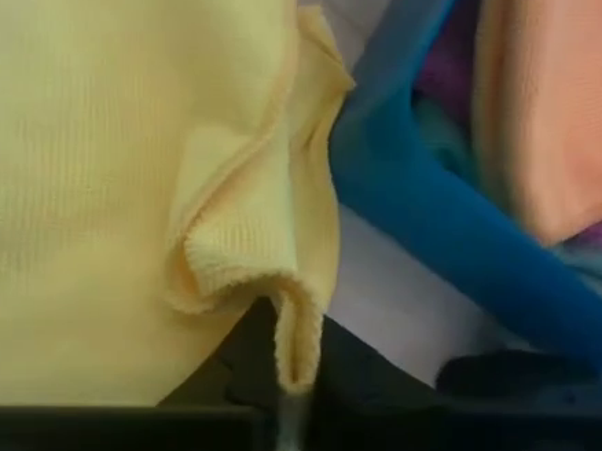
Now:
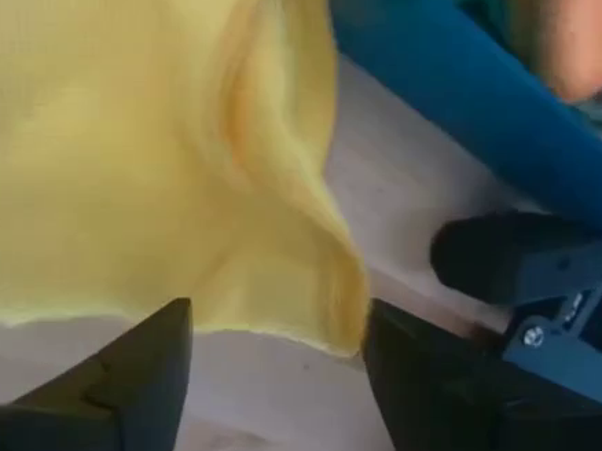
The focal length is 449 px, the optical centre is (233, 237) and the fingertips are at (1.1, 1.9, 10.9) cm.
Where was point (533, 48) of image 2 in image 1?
[507, 202]
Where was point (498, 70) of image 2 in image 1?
[483, 218]
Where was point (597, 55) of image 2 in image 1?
[559, 209]
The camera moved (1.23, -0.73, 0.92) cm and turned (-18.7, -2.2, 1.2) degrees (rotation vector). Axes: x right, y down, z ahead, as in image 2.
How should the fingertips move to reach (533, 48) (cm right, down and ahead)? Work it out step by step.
Same point in image 1: (507, 202)
Lens distortion: small, but the shift is too small to rely on once the turn is undone
Depth ≈ 12.9 cm
Right of the camera ≈ 8.8 cm
Down from the camera ≈ -5.5 cm
From the fingertips = (right, down, depth) - fingertips = (8.8, -5.5, 12.9) - (1.1, 1.9, 10.9) = (7.7, -7.4, 2.0) cm
Between the fingers? no
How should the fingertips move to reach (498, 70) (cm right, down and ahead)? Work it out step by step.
Same point in image 1: (483, 218)
Lens distortion: small
With the camera's turn undone = (483, 218) rotated by (18.7, 2.2, -1.2) degrees = (524, 55)
Disparity in x = 524 - 498 = 26 px
Pixels from centre = 524 - 233 = 291 px
Depth = (focal length * move right - pixels from centre * move ahead) / disparity = (449 * 1.23 - 291 * 0.92) / 26 = (552.27 - 267.72) / 26 = 284.55 / 26 = 10.9 cm
Right of the camera = (x - centre x) * depth / focal length = (498 - 233) * 10.9 / 449 = 6.4 cm
Down from the camera = (y - centre y) * depth / focal length = (70 - 237) * 10.9 / 449 = -4.1 cm
From the fingertips = (right, down, depth) - fingertips = (6.4, -4.1, 10.9) - (1.1, 1.9, 10.9) = (5.3, -6.0, 0.0) cm
Between the fingers? no
